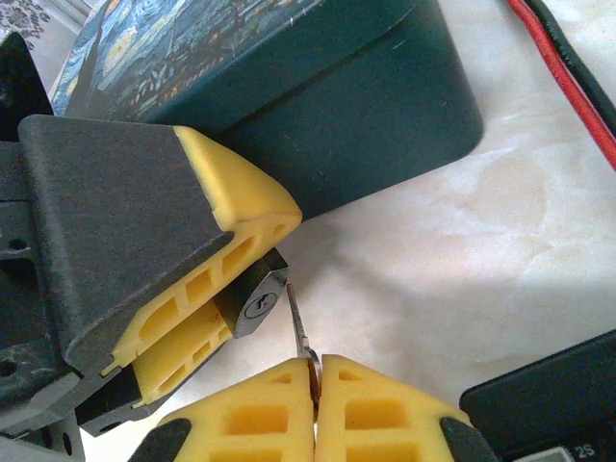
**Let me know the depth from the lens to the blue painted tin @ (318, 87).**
99 mm

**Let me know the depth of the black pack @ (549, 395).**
76 mm

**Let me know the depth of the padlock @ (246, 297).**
106 mm

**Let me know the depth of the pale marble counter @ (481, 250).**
113 mm

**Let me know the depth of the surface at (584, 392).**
73 mm

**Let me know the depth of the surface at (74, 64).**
184 mm

